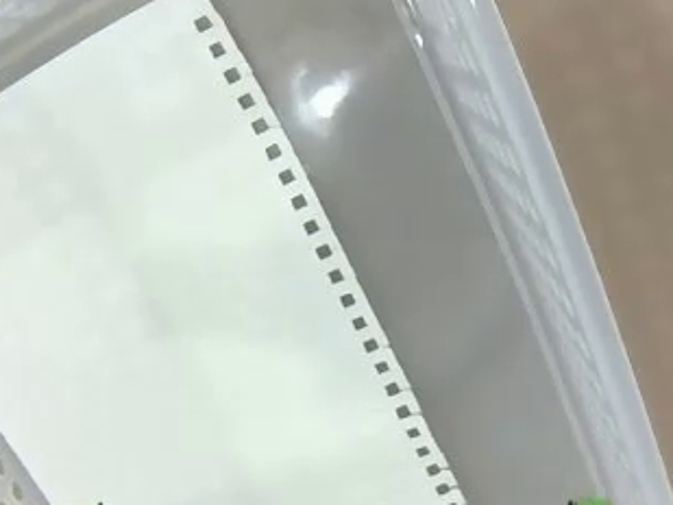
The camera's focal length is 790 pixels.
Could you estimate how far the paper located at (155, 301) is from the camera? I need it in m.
0.243

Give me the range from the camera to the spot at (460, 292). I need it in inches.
9.4

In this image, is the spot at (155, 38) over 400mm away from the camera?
nope

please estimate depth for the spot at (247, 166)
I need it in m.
0.230

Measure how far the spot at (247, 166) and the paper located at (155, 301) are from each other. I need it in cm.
5.2

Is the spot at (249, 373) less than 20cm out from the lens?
nope

